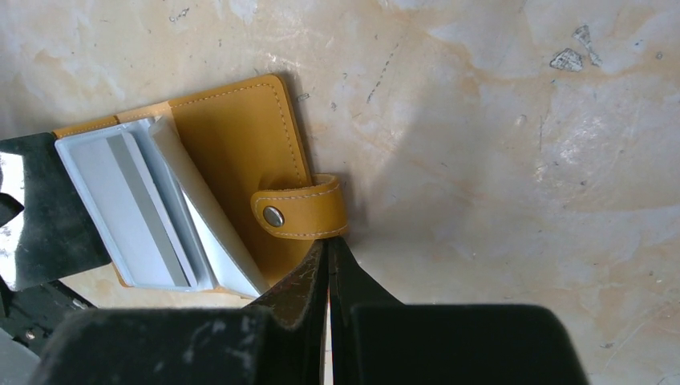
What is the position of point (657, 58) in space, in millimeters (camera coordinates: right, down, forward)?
(83, -36, 90)

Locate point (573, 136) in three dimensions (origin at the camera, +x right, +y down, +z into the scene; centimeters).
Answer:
(7.0, -1.7, 10.3)

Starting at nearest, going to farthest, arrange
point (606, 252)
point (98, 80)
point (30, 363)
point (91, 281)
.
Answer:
1. point (606, 252)
2. point (98, 80)
3. point (91, 281)
4. point (30, 363)

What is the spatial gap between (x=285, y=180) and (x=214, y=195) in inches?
1.71

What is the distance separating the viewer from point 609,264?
113 mm

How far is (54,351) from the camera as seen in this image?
0.031m

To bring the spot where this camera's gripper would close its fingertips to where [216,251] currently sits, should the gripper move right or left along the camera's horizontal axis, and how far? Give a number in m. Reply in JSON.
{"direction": "left", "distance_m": 0.056}

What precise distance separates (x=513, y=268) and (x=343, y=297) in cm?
7.7

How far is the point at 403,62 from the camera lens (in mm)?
114

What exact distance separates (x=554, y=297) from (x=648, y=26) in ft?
0.290

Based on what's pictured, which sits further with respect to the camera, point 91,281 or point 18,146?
point 91,281

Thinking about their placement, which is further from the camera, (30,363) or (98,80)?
(30,363)

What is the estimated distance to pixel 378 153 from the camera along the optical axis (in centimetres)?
12.9

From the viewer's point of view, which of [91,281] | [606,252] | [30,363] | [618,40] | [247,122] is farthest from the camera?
[30,363]

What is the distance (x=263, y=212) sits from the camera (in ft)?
0.464

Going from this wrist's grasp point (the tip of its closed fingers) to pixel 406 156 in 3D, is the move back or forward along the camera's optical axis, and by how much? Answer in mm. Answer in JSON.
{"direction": "back", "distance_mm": 24}

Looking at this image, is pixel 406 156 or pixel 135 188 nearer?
pixel 406 156

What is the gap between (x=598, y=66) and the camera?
0.095 m

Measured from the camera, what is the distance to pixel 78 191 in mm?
188

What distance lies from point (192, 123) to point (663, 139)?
166mm

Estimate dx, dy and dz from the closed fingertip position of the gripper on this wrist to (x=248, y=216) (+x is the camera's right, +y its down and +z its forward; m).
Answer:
(-0.038, -0.011, 0.011)

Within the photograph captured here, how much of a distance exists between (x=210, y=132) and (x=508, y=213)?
123 mm

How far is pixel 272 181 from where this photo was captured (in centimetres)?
14.7

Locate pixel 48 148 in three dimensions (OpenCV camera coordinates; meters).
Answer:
(-0.155, -0.024, 0.182)

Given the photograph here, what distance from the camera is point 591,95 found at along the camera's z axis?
0.098m

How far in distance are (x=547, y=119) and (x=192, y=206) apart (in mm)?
149

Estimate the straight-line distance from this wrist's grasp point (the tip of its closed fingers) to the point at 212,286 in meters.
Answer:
0.074
